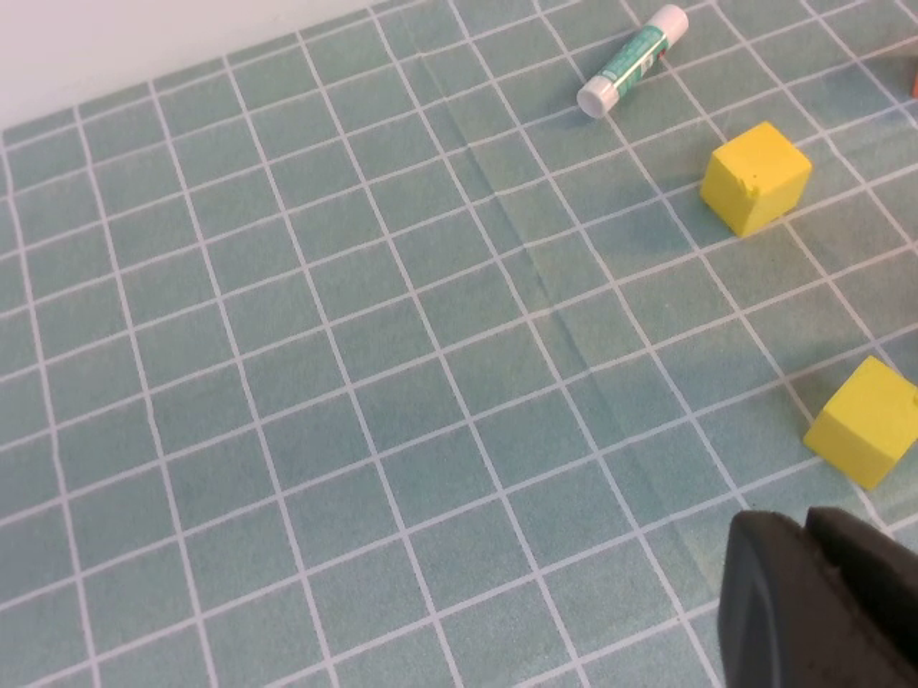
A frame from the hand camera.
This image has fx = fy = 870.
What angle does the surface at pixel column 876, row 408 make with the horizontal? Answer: 1 deg.
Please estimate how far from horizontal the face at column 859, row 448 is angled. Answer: 89 deg.
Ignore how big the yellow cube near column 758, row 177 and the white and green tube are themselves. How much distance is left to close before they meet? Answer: 7.4 centimeters.
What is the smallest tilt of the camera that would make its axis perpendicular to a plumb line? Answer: 60 deg.
